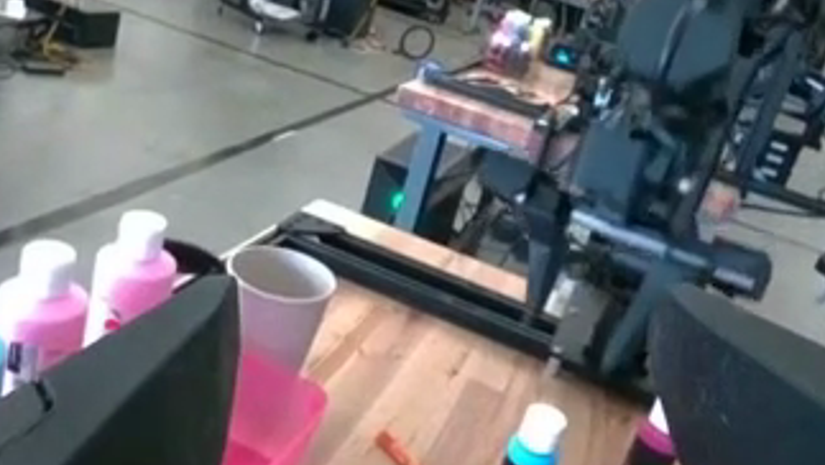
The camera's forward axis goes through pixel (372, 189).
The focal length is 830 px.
Using the camera's axis convention (x right, y down, z forward), give the vector in centimetres that goes from the gripper's fingertips to the pink bottle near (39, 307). Answer: [-18.8, 4.5, 33.4]
